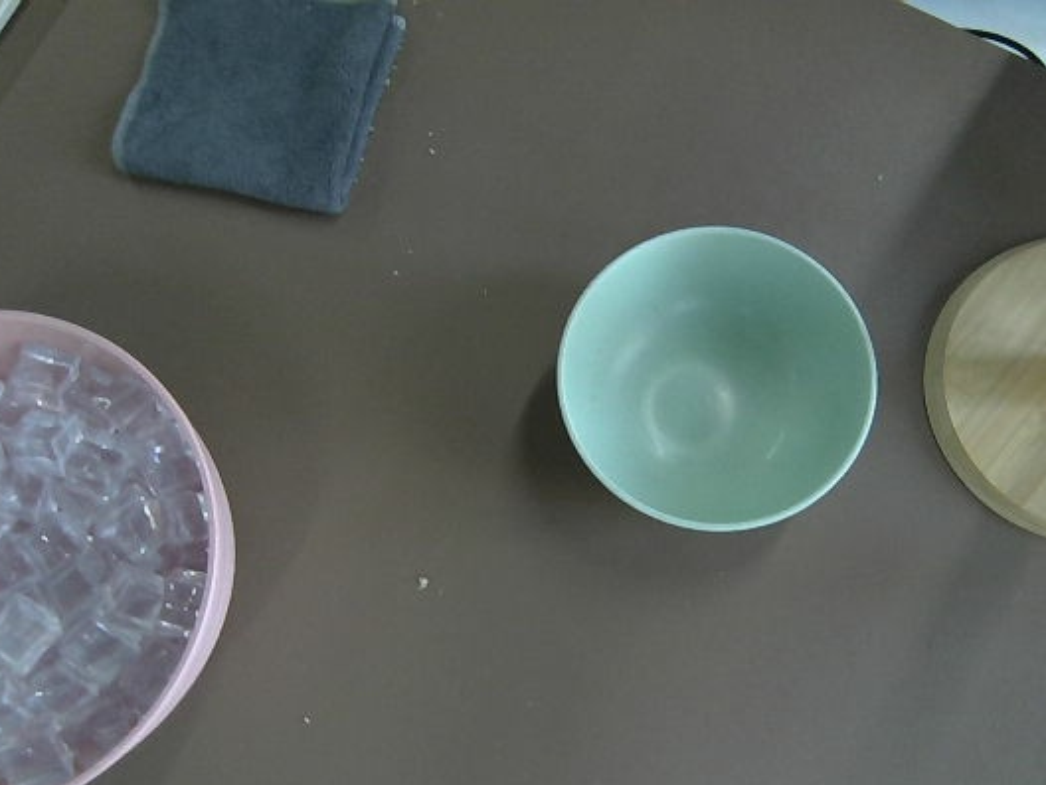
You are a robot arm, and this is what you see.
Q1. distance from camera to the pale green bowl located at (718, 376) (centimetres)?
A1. 43 cm.

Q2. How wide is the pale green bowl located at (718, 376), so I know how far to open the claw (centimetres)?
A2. 13 cm.

